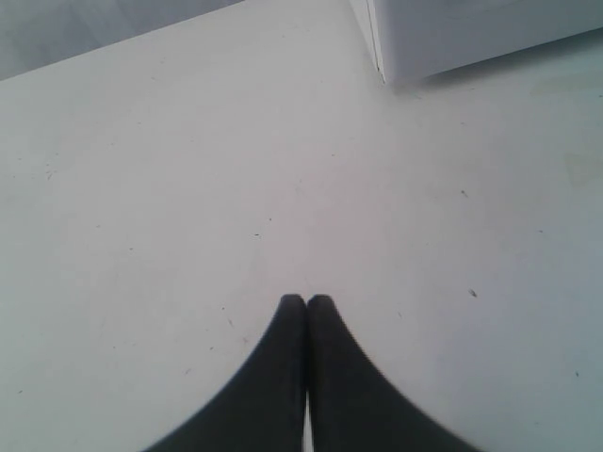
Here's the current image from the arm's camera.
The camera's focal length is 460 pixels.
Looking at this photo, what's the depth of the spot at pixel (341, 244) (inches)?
12.8 in or so.
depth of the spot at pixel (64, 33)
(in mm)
Approximately 761 mm.
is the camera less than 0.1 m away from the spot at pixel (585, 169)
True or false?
False
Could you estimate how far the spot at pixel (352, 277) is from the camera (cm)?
Roughly 30.1 cm from the viewpoint.
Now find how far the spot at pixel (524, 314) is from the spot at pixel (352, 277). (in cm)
Just about 10.0 cm.
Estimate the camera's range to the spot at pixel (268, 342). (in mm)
Estimated at 90 mm.
